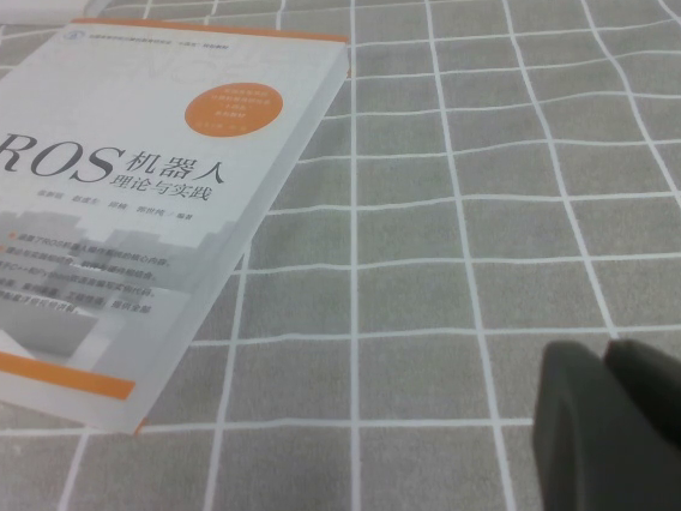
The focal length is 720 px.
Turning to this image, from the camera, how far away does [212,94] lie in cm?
35.9

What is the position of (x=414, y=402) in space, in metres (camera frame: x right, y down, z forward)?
(0.024, 0.049, 0.240)

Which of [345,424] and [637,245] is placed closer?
[345,424]

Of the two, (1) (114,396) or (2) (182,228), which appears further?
(2) (182,228)

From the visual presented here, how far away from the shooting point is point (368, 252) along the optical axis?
29.6cm

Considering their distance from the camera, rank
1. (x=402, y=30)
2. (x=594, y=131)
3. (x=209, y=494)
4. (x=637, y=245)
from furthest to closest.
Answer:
1. (x=402, y=30)
2. (x=594, y=131)
3. (x=637, y=245)
4. (x=209, y=494)

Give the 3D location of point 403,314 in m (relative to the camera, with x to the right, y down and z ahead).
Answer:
(0.023, 0.022, 0.269)

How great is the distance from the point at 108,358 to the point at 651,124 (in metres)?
0.258

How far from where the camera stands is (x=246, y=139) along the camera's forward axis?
331 mm

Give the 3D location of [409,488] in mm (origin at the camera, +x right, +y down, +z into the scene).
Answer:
(20, 70, 218)

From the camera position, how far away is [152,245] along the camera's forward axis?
11.03 inches

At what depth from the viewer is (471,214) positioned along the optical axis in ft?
1.003

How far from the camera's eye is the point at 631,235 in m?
0.288

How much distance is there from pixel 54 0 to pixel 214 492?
1.224 ft

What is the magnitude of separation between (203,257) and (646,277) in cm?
16.5

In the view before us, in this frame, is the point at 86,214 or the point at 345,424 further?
the point at 86,214

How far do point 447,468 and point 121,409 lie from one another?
0.104m

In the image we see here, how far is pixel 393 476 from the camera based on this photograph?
222mm

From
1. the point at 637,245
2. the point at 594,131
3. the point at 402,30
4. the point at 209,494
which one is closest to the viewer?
the point at 209,494

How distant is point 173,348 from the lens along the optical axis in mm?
253

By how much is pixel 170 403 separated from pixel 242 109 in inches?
6.24

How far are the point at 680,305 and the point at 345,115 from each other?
0.182 m

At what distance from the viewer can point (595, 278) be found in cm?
27.3
